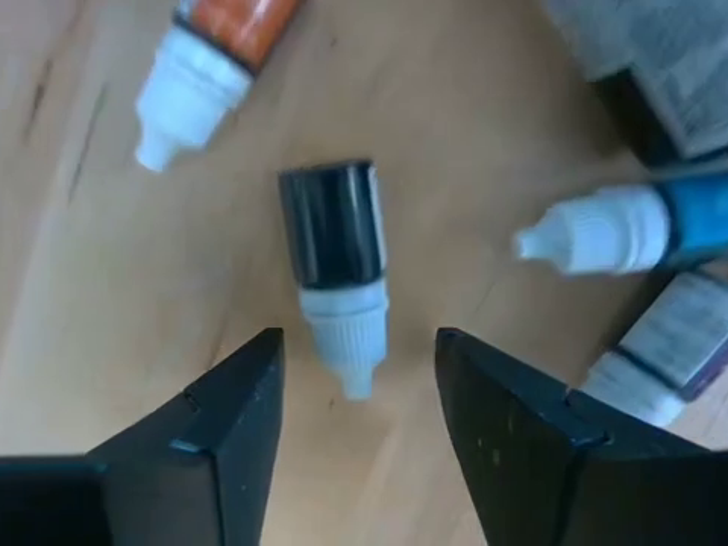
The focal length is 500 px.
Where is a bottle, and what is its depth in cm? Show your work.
Position in the image: (220, 40)
Endpoints: (160, 46), (243, 96)
Apparent size = √((243 − 160)² + (96 − 46)²) = 97 px
Physical size ≈ 1.7 cm
Distance from the camera = focal length × physical size ÷ apparent size = 500 × 1.7 ÷ 97 = 8.8 cm
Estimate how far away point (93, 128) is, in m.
0.103
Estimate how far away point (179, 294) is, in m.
0.110
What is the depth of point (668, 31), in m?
0.074
